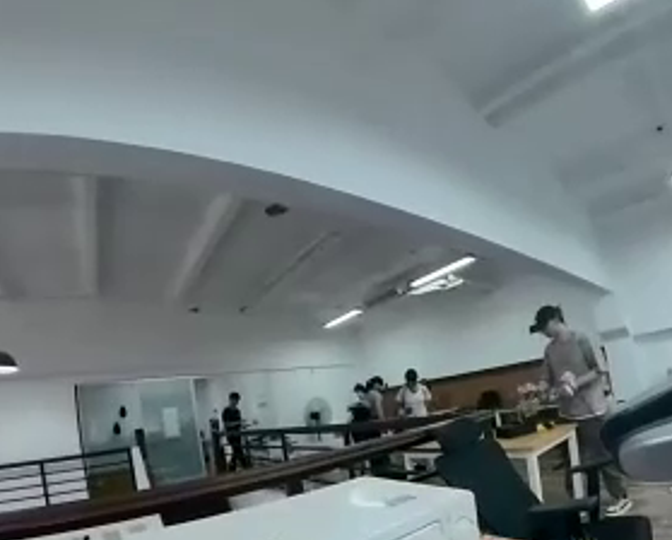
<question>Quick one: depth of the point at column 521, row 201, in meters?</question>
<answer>3.021 meters</answer>
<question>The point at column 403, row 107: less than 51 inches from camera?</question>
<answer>No</answer>
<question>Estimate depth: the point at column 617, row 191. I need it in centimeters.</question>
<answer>399.0 centimeters</answer>
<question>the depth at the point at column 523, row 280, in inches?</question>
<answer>205.5 inches</answer>
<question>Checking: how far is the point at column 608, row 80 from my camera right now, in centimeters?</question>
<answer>257.8 centimeters</answer>
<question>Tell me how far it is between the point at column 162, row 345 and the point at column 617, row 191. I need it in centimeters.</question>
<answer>683.9 centimeters</answer>
